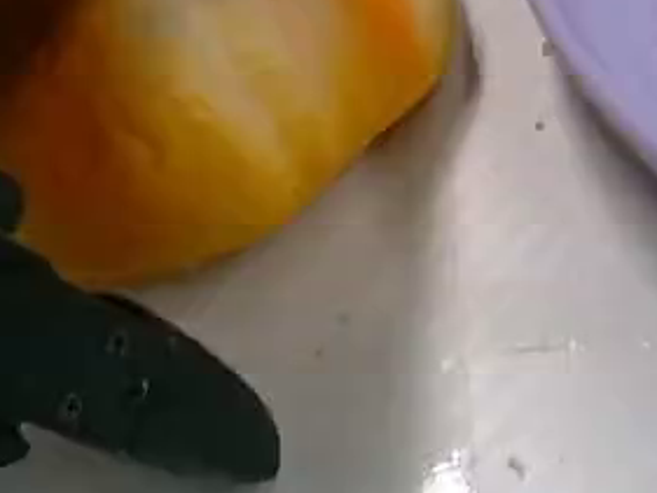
Along the camera's viewing axis, point (256, 274) is 16 cm out.
Between point (485, 356) and point (508, 75), the object deeper in the scene is point (508, 75).
The camera is separated from point (450, 309) by 14 cm.
